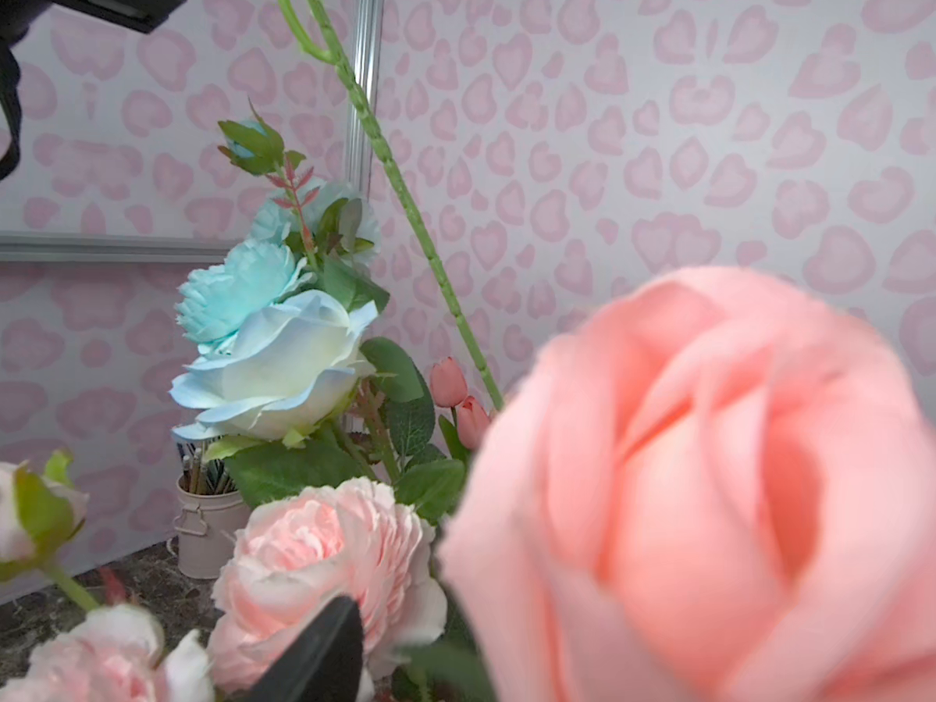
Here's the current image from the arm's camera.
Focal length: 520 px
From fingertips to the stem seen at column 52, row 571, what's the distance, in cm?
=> 14.2
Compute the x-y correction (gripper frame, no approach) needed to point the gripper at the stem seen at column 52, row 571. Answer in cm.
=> left by 13.4 / down by 3.1
